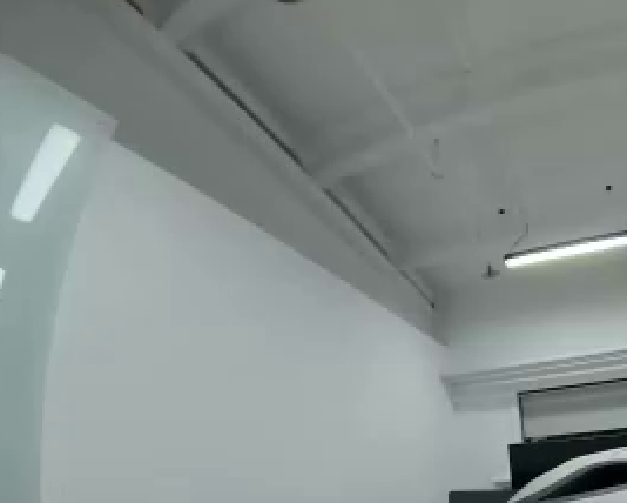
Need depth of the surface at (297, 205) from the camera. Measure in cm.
342cm.
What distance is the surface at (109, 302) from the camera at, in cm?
163cm.
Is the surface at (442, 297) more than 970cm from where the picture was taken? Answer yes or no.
No.
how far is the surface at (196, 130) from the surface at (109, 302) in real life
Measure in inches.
58in.
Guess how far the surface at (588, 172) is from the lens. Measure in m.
3.08m.
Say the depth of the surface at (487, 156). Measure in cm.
327cm.
